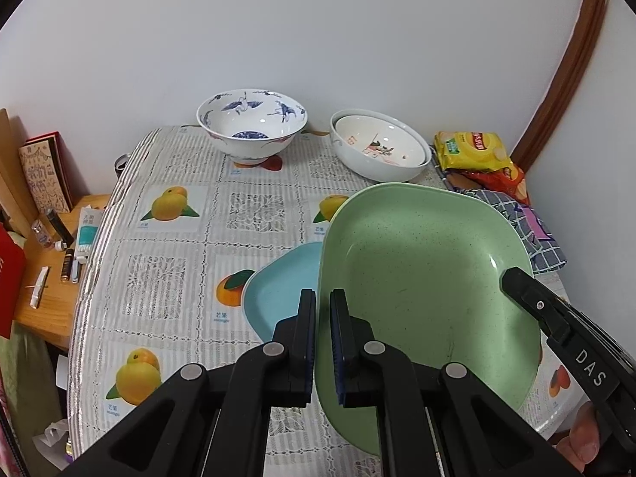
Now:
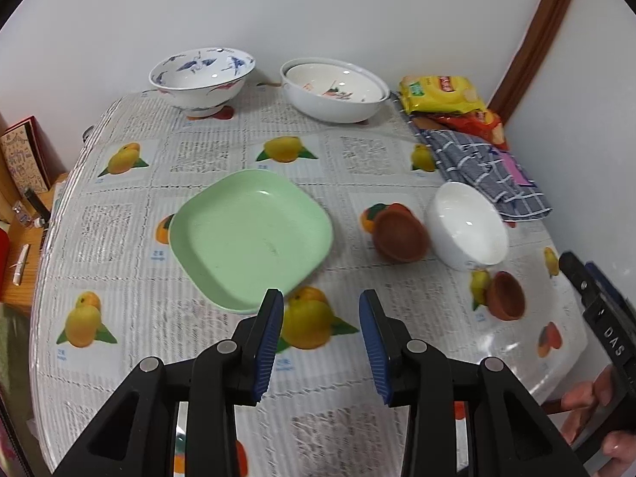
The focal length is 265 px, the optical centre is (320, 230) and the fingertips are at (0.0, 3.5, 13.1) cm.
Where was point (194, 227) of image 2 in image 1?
[262, 296]
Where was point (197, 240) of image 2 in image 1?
[265, 308]
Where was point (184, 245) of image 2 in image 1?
[255, 312]
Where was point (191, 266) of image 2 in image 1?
[263, 333]
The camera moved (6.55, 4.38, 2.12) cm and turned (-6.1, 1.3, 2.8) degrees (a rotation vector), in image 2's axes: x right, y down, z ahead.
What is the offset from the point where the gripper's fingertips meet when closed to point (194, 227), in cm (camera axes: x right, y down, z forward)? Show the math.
In image 1: (262, 296)
Lens distortion: too large to triangulate
Depth by eye ≈ 25.2 cm
Right of the camera ≈ -13.1 cm
Down from the camera ≈ -0.3 cm
Offset = (right, down, depth) - fingertips = (-13.1, -0.3, 25.2) - (0.0, 3.5, 13.1) = (-13.1, -3.8, 12.1) cm
Between the fingers? no
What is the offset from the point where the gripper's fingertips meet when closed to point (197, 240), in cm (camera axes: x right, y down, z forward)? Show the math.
In image 1: (265, 308)
Lens distortion: too large to triangulate
Depth by eye ≈ 24.8 cm
Right of the camera ≈ -12.6 cm
Down from the camera ≈ 1.0 cm
Offset = (right, down, depth) - fingertips = (-12.6, 1.0, 24.8) - (0.0, 3.5, 13.1) = (-12.6, -2.5, 11.7) cm
Between the fingers? no
